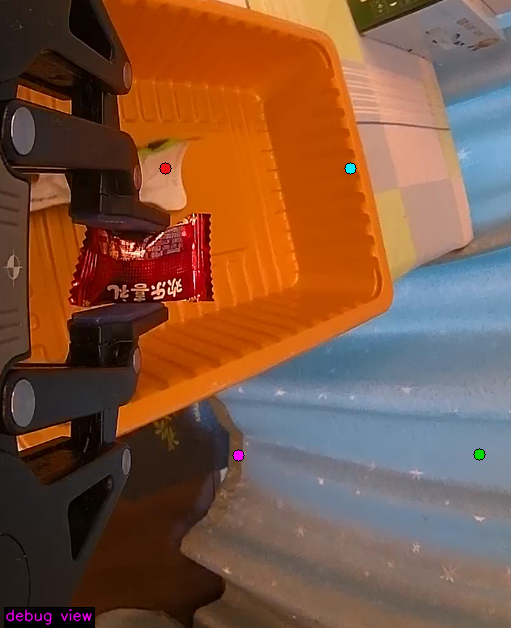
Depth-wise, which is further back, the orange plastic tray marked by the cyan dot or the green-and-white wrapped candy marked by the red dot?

Between the orange plastic tray marked by the cyan dot and the green-and-white wrapped candy marked by the red dot, the more distant from the lens is the orange plastic tray.

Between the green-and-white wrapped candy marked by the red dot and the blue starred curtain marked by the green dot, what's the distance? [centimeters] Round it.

Straight-line distance, the green-and-white wrapped candy marked by the red dot to the blue starred curtain marked by the green dot: 69 centimetres.

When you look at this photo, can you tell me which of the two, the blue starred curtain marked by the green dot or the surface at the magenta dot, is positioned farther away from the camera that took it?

Seen from the camera, of the blue starred curtain marked by the green dot and the surface at the magenta dot the further one is the surface at the magenta dot.

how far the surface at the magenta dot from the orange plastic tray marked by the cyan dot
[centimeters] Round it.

The distance from the surface at the magenta dot to the orange plastic tray marked by the cyan dot is 99 centimetres.

